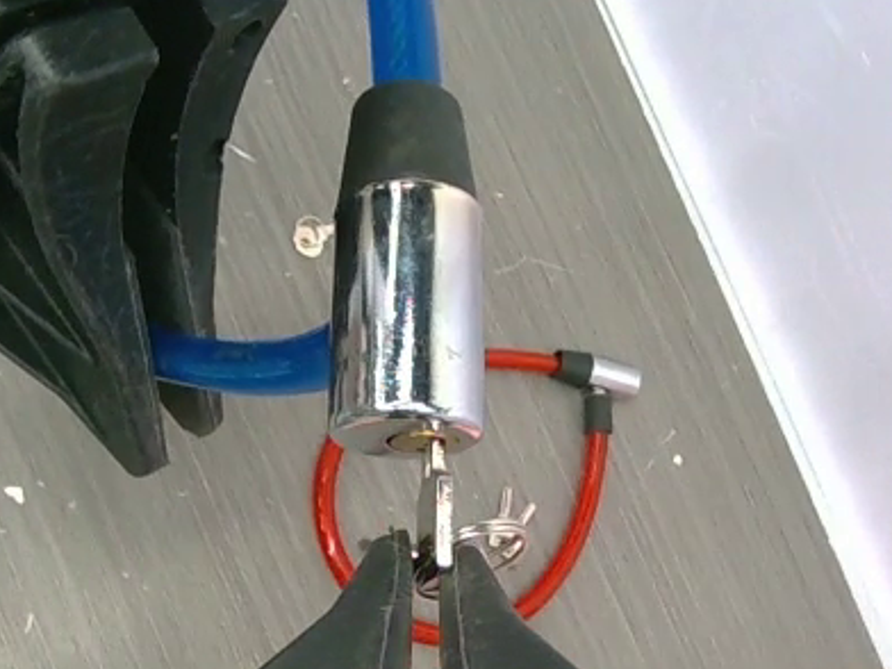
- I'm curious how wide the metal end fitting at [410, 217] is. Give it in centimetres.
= 2.4
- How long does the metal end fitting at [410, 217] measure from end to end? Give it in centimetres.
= 6.5
